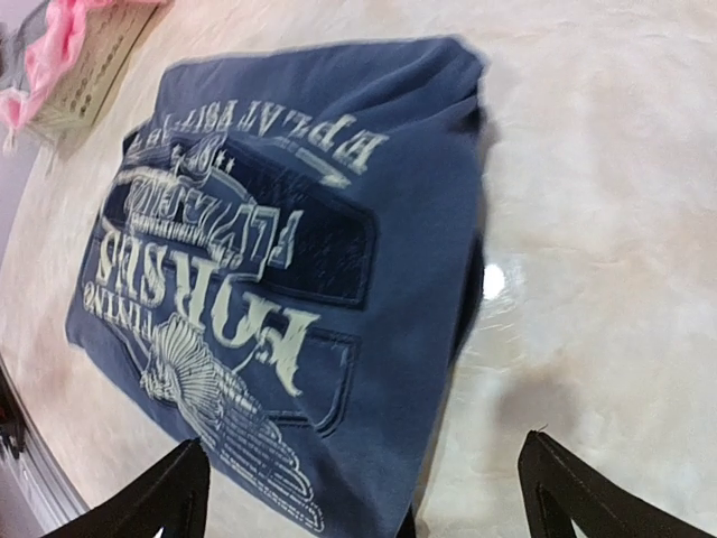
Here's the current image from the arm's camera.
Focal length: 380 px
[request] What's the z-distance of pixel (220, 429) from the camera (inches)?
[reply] 6.9 inches
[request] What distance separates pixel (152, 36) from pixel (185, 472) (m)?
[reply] 0.487 metres
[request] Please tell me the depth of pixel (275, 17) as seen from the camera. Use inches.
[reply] 10.7 inches
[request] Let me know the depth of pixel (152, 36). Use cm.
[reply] 36.3 centimetres
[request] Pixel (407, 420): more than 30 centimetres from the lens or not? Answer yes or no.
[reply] no
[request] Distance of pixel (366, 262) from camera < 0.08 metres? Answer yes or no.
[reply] no
